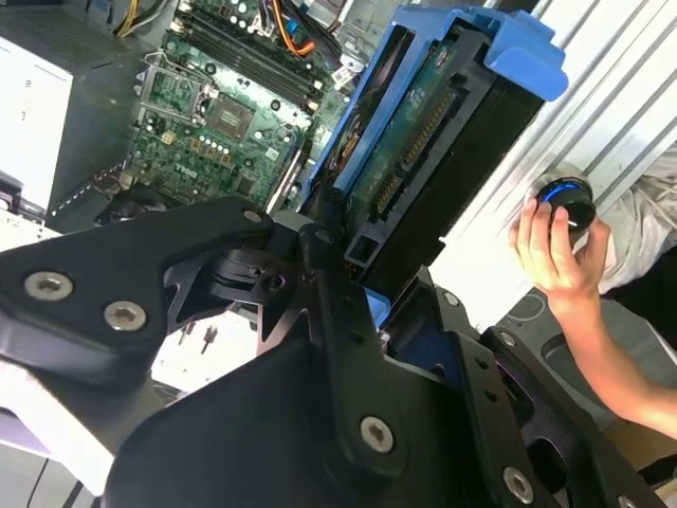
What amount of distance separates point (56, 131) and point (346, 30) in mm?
275

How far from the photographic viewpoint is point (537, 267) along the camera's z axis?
0.487 metres

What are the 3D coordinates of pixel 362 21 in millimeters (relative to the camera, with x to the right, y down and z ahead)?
(25, -226, 408)

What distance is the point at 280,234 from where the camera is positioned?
11.5 cm

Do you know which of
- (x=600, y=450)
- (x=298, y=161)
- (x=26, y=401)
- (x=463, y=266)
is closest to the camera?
(x=26, y=401)

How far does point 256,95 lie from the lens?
0.442 metres

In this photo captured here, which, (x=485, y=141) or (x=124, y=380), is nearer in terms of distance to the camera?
(x=124, y=380)

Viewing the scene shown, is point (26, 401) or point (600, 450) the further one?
point (600, 450)

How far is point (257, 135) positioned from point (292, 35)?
0.117 m

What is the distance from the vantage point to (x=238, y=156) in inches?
18.90

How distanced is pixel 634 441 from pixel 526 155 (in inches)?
82.14

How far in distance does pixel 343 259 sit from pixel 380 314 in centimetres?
2.8

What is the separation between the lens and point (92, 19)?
419mm

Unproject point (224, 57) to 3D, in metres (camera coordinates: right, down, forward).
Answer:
(-0.112, -0.196, 0.420)

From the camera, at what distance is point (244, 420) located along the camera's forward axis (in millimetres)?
65

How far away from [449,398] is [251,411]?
0.043 m

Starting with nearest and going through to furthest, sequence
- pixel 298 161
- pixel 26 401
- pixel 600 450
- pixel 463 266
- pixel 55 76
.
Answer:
pixel 26 401 < pixel 600 450 < pixel 55 76 < pixel 298 161 < pixel 463 266

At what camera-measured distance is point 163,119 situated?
1.510ft

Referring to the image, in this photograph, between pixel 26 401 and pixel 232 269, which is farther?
pixel 232 269

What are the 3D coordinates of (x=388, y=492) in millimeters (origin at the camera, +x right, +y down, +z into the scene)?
(8, 35, 61)

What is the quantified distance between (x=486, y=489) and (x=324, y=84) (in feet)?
1.390

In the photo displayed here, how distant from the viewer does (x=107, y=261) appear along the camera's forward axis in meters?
0.073

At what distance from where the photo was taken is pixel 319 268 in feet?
0.329
